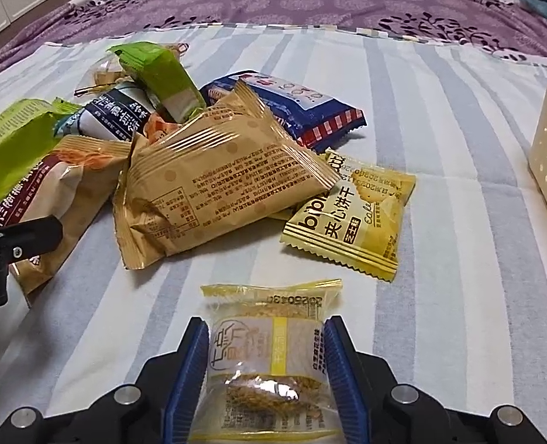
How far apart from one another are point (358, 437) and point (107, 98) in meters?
0.241

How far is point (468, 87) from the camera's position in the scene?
28.1 centimetres

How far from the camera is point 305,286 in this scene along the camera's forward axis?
0.152 m

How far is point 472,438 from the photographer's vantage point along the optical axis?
0.201 ft

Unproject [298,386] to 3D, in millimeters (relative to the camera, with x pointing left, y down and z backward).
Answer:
(-9, 56, -113)

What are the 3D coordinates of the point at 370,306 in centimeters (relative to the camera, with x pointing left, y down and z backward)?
(-4.1, 3.6, -14.6)

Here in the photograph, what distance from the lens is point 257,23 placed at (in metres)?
0.619

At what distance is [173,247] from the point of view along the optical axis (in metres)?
0.164

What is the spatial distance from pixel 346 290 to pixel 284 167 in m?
0.062

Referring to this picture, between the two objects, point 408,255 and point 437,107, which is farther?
point 437,107

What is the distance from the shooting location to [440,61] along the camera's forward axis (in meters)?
0.341

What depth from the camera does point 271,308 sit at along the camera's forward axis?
13.6 centimetres

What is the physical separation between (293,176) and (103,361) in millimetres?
120

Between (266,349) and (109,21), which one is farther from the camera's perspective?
(109,21)

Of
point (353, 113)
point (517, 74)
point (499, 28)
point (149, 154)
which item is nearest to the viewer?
point (149, 154)

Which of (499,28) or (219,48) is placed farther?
(499,28)

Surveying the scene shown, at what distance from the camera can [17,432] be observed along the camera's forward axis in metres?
0.053

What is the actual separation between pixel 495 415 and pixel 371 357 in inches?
1.54

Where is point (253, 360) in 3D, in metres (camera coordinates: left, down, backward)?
(0.007, 0.048, -0.120)

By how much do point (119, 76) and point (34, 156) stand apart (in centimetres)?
9.8

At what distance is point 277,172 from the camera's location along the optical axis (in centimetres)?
16.4

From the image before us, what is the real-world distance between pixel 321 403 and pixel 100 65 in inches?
12.20

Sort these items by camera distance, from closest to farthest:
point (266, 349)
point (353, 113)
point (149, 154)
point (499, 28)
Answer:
1. point (266, 349)
2. point (149, 154)
3. point (353, 113)
4. point (499, 28)
